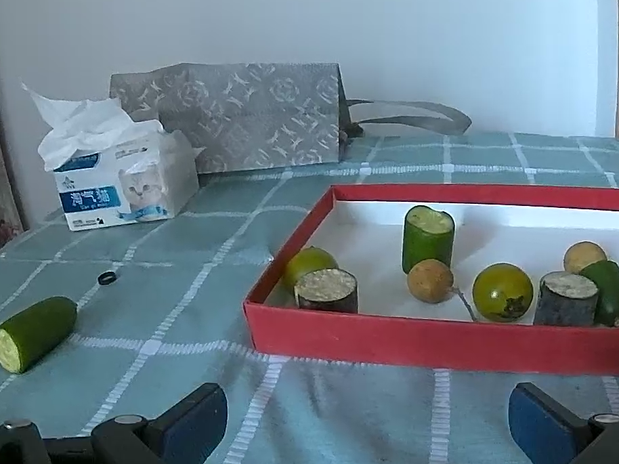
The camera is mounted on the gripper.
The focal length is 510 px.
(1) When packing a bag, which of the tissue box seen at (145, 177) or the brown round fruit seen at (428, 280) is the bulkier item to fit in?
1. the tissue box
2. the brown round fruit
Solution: 1
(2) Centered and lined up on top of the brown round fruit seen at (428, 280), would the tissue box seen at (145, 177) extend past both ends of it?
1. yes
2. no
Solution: 1
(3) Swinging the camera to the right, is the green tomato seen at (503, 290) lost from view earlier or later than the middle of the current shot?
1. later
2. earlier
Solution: 1
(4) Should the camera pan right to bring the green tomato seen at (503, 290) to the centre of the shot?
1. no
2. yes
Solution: 2
